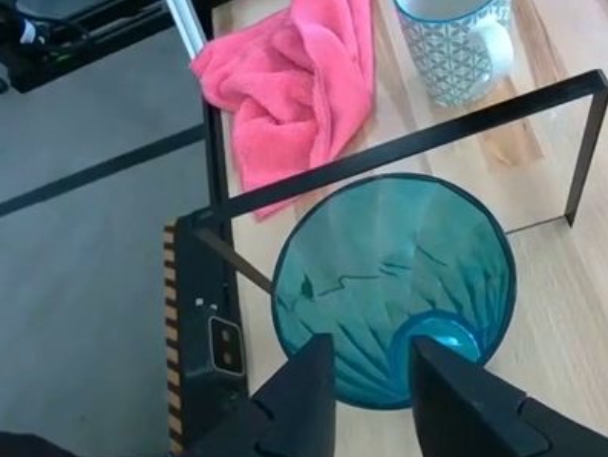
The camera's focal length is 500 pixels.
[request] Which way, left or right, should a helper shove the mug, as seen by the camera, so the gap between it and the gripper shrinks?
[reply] left
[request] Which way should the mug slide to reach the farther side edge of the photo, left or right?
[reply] left
